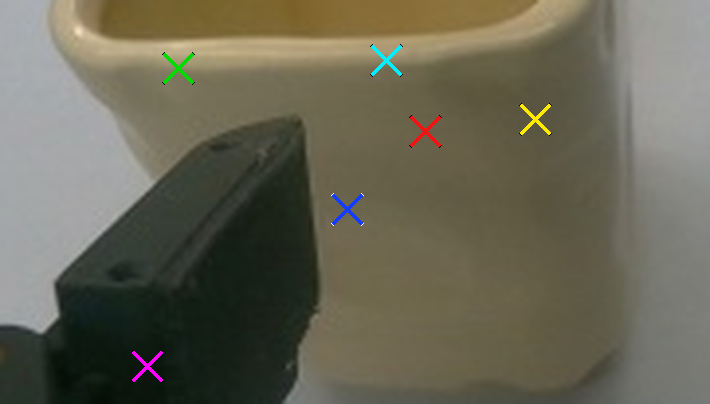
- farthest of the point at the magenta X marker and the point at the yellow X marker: the point at the yellow X marker
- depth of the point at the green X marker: 12 centimeters
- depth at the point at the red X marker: 12 centimeters
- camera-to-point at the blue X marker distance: 14 centimeters
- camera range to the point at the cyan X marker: 11 centimeters
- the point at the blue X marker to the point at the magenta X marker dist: 7 centimeters
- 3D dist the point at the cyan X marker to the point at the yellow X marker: 2 centimeters
